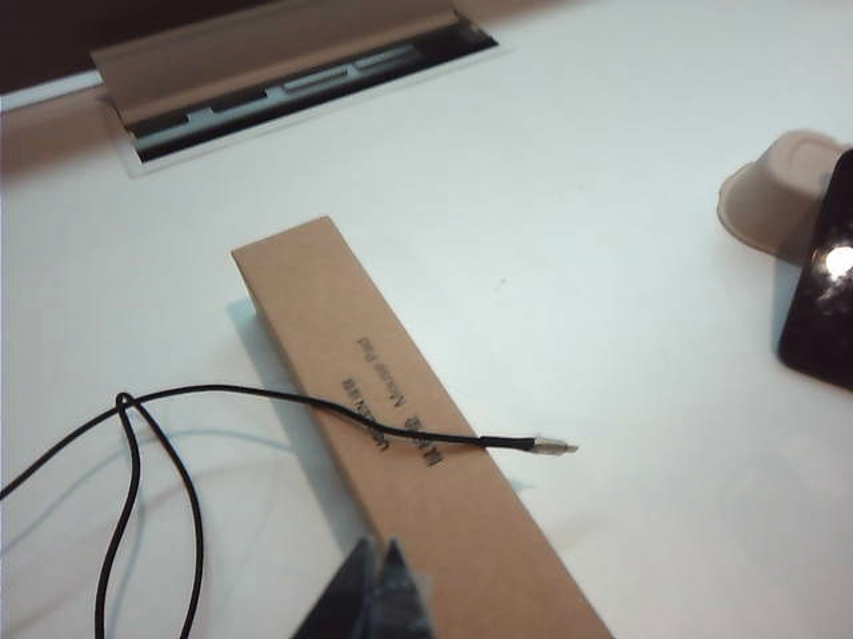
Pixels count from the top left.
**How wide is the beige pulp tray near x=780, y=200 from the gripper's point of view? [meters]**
Approx. 0.065 meters

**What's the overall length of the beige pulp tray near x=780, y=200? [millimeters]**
Approx. 98 millimeters

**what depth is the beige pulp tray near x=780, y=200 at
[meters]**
Approx. 0.455 meters

